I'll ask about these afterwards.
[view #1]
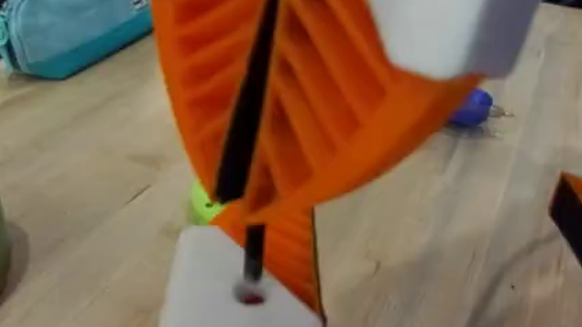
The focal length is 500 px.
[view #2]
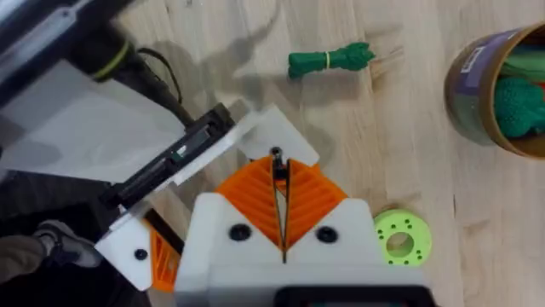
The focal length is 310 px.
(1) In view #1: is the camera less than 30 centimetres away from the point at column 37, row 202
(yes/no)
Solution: No
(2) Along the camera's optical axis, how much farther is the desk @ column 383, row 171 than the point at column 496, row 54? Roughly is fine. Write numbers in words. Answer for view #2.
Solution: Eleven centimetres
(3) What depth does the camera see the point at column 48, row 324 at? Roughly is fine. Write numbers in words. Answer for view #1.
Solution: Thirty-three centimetres
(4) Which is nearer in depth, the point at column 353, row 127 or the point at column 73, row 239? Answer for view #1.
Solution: The point at column 353, row 127
